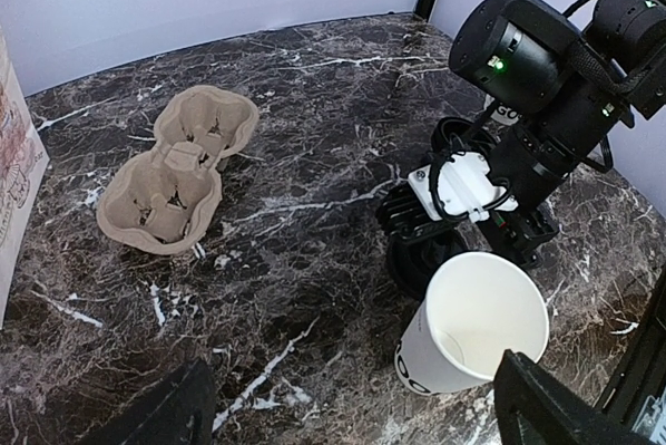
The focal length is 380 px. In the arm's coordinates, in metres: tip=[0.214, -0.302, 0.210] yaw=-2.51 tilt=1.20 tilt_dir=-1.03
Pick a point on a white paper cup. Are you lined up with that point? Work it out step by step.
White paper cup: pixel (483, 308)
Where the gripper would land, going straight down: (295, 440)
Offset right in the picture ~ 0.125 m
Offset up in the picture ~ 0.087 m
Picture right, in the arm's axes = (cos(yaw), sin(yaw)) = (cos(-2.51), sin(-2.51)) = (-0.807, -0.590)
Picture up, in the arm's axes = (-sin(yaw), cos(yaw)) = (0.590, -0.807)
Move = offset right * picture right + offset up * picture up = 0.125 * (-0.807, -0.590) + 0.087 * (0.590, -0.807) = (-0.050, -0.144) m
New position = tip + move = (0.214, -0.302) + (-0.050, -0.144) = (0.164, -0.446) m
Distance to move = sqrt((-0.050)**2 + (-0.144)**2) = 0.152 m
Lined up (within 0.02 m)? 0.152 >= 0.02, so no
